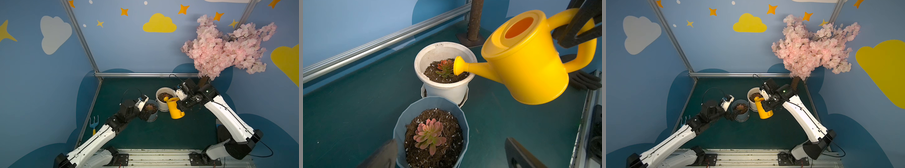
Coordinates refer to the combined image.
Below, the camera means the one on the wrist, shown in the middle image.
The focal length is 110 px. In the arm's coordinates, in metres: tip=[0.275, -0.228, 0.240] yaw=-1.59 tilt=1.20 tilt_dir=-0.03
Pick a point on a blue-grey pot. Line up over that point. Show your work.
Blue-grey pot: pixel (401, 124)
Going straight down, the gripper lands at: (449, 167)
Error right in the image ≈ -0.096 m
Error up in the image ≈ 0.054 m
Image right, in the arm's axes = (cos(yaw), sin(yaw)) = (cos(-1.59), sin(-1.59)) = (-0.019, -1.000)
Image up, in the arm's axes = (-sin(yaw), cos(yaw)) = (1.000, -0.019)
Move = error right * image right + error up * image up = -0.096 * (-0.019, -1.000) + 0.054 * (1.000, -0.019) = (0.056, 0.095) m
New position = tip + move = (0.275, -0.228) + (0.056, 0.095) = (0.331, -0.133) m
Distance to move = sqrt(0.056^2 + 0.095^2) = 0.110 m
Lined up before moving (within 0.02 m)? 0.110 >= 0.02, so no
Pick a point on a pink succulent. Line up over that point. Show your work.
Pink succulent: pixel (429, 134)
Going straight down, the gripper lands at: (449, 167)
Error right in the image ≈ -0.041 m
Error up in the image ≈ 0.040 m
Image right, in the arm's axes = (cos(yaw), sin(yaw)) = (cos(-1.59), sin(-1.59)) = (-0.019, -1.000)
Image up, in the arm's axes = (-sin(yaw), cos(yaw)) = (1.000, -0.019)
Move = error right * image right + error up * image up = -0.041 * (-0.019, -1.000) + 0.040 * (1.000, -0.019) = (0.041, 0.040) m
New position = tip + move = (0.275, -0.228) + (0.041, 0.040) = (0.316, -0.188) m
Distance to move = sqrt(0.041^2 + 0.040^2) = 0.057 m
Lined up before moving (within 0.02 m)? 0.057 >= 0.02, so no
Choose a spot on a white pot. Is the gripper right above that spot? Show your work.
White pot: pixel (444, 91)
Going straight down, the gripper lands at: (449, 167)
Error right in the image ≈ -0.015 m
Error up in the image ≈ 0.123 m
Image right, in the arm's axes = (cos(yaw), sin(yaw)) = (cos(-1.59), sin(-1.59)) = (-0.019, -1.000)
Image up, in the arm's axes = (-sin(yaw), cos(yaw)) = (1.000, -0.019)
Move = error right * image right + error up * image up = -0.015 * (-0.019, -1.000) + 0.123 * (1.000, -0.019) = (0.123, 0.013) m
New position = tip + move = (0.275, -0.228) + (0.123, 0.013) = (0.398, -0.215) m
Distance to move = sqrt(0.123^2 + 0.013^2) = 0.124 m
Lined up (within 0.02 m)? 0.124 >= 0.02, so no
